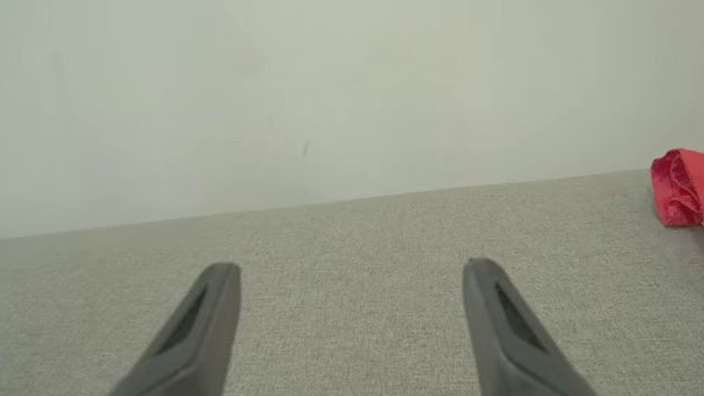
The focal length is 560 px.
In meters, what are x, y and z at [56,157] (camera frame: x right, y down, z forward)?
(-0.363, -0.049, 0.695)

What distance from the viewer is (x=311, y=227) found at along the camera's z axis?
0.435 metres

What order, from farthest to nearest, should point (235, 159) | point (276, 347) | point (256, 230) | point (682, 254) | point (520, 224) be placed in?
1. point (235, 159)
2. point (256, 230)
3. point (520, 224)
4. point (682, 254)
5. point (276, 347)

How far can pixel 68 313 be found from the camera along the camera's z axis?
1.194 feet

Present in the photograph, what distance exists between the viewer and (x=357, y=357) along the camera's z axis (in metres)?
0.280

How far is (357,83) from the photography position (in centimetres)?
61.5

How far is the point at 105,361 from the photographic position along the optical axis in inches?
12.24

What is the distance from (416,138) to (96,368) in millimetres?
420

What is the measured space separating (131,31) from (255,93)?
0.489 ft

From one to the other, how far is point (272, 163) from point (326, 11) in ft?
0.601

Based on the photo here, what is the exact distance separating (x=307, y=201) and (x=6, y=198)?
397 millimetres

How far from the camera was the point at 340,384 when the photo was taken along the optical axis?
0.872 feet

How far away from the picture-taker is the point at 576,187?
43.8 centimetres

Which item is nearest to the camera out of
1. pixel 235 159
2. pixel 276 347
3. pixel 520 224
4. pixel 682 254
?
pixel 276 347

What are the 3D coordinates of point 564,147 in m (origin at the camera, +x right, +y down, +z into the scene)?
(0.234, -0.056, 0.613)

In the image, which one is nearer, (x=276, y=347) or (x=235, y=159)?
(x=276, y=347)

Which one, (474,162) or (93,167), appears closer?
(474,162)

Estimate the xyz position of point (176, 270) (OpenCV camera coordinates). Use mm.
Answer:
(-125, 52, 399)

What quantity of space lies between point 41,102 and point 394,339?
57.4 centimetres

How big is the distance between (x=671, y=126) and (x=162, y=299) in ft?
1.759

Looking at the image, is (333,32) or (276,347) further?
(333,32)

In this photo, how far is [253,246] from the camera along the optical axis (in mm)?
417

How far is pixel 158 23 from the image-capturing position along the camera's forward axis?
614mm
